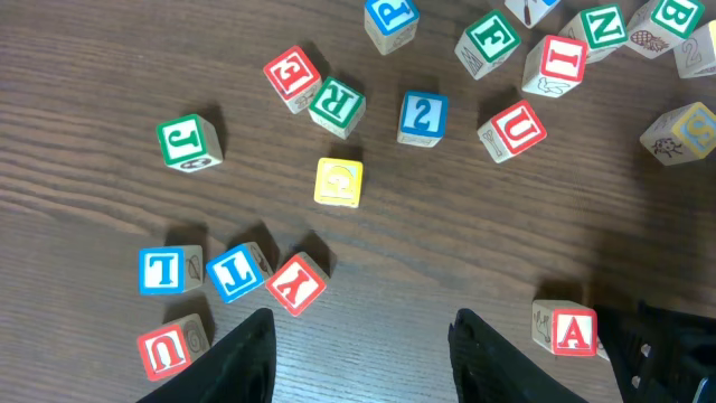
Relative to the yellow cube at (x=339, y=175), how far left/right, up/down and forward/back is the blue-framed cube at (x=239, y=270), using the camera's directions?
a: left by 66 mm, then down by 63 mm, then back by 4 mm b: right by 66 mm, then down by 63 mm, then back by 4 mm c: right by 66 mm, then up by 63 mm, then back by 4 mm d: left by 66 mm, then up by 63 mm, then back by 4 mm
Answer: a
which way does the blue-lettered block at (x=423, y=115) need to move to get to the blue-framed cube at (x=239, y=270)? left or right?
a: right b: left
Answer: b
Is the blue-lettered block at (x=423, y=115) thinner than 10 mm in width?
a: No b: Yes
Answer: a
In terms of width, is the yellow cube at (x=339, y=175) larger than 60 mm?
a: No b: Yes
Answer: a
